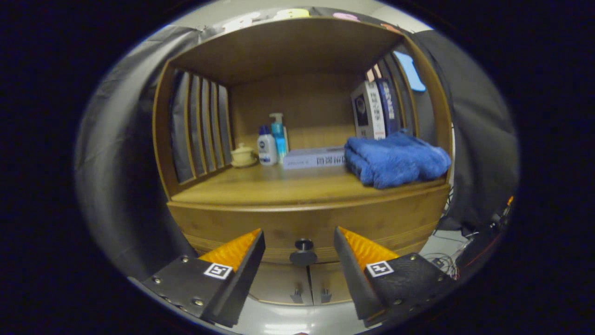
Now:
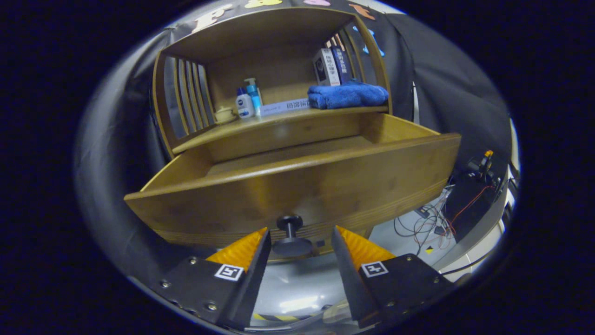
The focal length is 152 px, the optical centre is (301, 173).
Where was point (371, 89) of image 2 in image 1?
[434, 157]
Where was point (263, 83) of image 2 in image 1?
[291, 121]
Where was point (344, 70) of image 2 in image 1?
[391, 115]
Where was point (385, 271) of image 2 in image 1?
on the gripper
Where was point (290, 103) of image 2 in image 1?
[321, 158]
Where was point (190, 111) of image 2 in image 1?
[200, 148]
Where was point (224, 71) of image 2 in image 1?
[248, 100]
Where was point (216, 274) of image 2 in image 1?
on the gripper
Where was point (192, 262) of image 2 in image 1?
on the gripper
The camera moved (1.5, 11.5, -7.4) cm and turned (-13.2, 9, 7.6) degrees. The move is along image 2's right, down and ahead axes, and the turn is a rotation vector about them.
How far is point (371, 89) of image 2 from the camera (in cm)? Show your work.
In image 1: (434, 157)
Lens distortion: too large to triangulate
Depth ≈ 25.4 cm
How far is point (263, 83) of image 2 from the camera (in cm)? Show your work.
In image 1: (291, 121)
Lens distortion: too large to triangulate
Depth ≈ 49.4 cm
